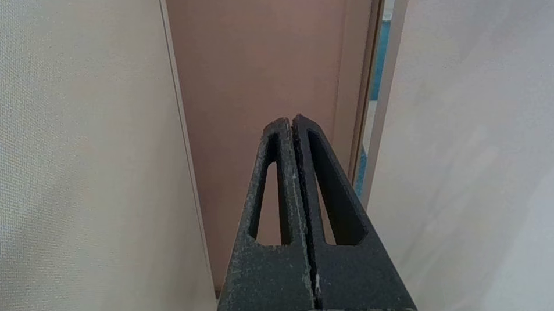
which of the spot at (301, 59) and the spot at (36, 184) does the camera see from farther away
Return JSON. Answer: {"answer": "spot at (301, 59)"}
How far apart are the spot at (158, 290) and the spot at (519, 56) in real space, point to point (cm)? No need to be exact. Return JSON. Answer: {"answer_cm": 55}
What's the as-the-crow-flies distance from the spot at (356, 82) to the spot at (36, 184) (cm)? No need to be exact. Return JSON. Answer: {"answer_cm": 50}
